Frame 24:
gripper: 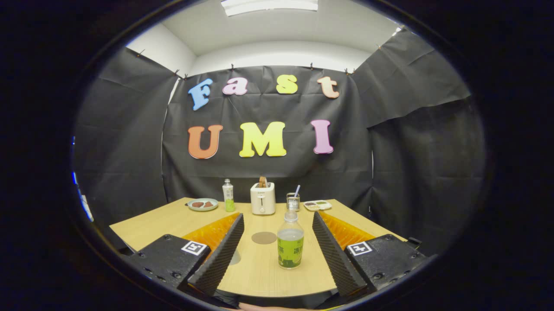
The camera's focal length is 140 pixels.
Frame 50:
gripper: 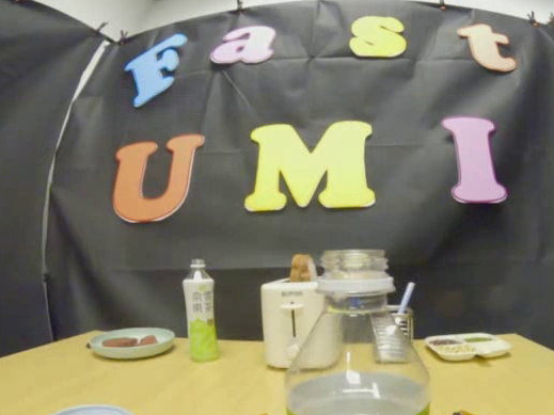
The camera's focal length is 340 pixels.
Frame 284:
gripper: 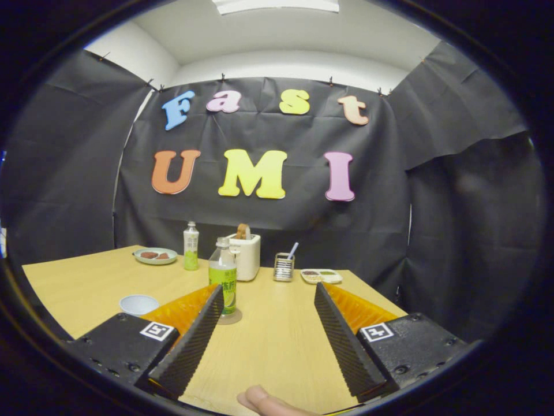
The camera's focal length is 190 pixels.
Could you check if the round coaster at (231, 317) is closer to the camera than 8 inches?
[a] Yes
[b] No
[b]
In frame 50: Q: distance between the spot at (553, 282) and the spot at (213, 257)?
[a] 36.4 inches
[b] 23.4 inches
[a]
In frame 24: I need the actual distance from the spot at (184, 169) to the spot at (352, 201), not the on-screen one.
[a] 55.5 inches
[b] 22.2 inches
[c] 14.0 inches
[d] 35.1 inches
[a]
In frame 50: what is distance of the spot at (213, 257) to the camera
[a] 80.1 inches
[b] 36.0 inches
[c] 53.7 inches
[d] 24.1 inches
[b]
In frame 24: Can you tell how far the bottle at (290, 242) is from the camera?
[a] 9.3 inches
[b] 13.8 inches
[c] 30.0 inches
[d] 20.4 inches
[a]
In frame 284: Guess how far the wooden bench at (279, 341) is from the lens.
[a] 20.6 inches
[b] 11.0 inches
[b]
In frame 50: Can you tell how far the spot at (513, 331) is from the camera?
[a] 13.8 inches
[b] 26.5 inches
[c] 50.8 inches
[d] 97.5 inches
[b]
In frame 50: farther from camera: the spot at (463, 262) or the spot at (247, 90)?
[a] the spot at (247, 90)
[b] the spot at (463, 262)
[a]
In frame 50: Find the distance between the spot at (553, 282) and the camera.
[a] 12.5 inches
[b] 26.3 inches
[b]
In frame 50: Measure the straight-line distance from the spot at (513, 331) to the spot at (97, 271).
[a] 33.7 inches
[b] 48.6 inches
[b]
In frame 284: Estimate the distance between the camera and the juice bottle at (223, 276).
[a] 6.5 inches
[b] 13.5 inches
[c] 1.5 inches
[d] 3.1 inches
[b]
